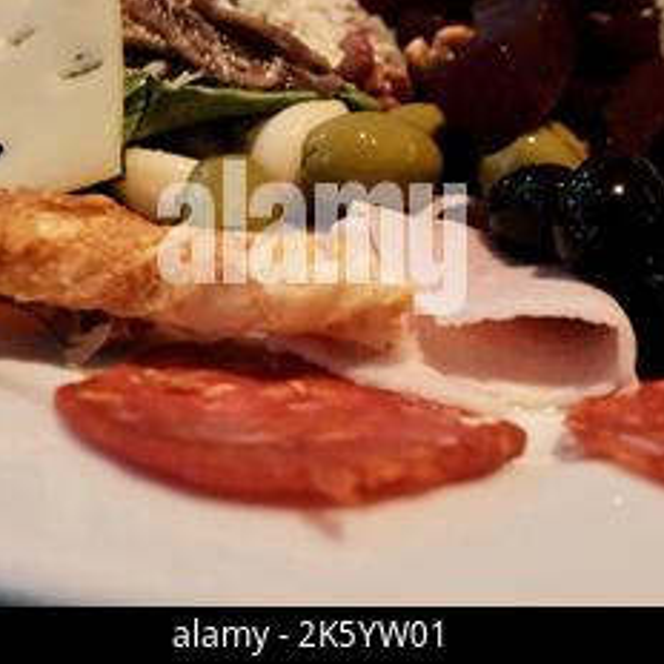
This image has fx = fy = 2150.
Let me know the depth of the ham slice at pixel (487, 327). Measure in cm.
37.2
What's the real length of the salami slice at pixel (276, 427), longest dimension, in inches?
2.8
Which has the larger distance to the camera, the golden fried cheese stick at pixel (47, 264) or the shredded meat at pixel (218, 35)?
shredded meat
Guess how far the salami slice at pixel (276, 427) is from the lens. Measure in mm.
328
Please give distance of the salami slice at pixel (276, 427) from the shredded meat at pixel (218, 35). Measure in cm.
16.7
